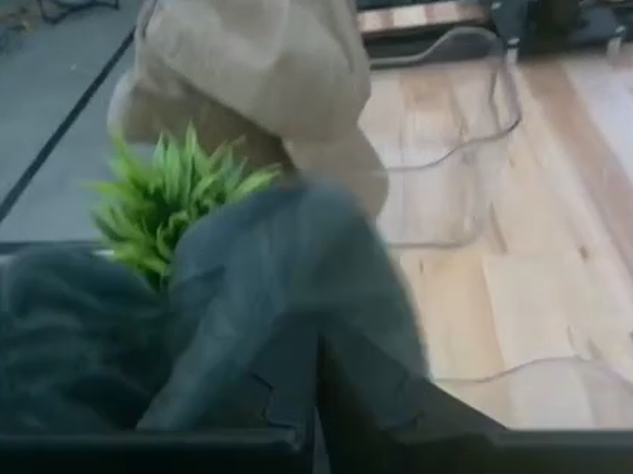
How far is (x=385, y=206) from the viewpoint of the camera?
1.445 ft

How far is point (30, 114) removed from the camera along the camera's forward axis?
268.6 cm

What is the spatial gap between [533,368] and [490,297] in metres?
0.060

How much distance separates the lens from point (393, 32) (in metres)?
0.662

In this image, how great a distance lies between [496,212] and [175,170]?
276 millimetres

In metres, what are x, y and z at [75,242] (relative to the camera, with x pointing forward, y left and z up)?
(1.822, 0.951, -0.020)

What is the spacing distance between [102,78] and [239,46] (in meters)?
3.052

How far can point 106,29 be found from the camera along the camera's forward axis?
3.509 meters

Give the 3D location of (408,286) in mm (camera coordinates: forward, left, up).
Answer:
(373, -68, -38)

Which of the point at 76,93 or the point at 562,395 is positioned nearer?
the point at 562,395

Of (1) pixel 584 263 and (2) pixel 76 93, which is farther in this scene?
(2) pixel 76 93

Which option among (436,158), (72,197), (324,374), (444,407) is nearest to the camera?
(444,407)

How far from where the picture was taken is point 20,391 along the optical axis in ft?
0.329

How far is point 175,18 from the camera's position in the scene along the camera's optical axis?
0.299 meters

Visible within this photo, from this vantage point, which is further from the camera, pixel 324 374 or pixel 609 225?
pixel 609 225

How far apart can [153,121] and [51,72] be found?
3.378 m

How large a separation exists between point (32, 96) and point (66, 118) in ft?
1.659

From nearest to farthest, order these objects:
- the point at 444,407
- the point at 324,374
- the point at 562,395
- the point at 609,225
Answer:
the point at 444,407 → the point at 324,374 → the point at 562,395 → the point at 609,225

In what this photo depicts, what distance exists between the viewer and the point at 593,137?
1.561 ft

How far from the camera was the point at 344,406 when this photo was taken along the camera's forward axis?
3.07 inches

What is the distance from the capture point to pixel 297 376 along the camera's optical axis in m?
0.072

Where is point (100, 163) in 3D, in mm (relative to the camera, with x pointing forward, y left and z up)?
(2213, 1024, 351)

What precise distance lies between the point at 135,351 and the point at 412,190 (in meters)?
0.355
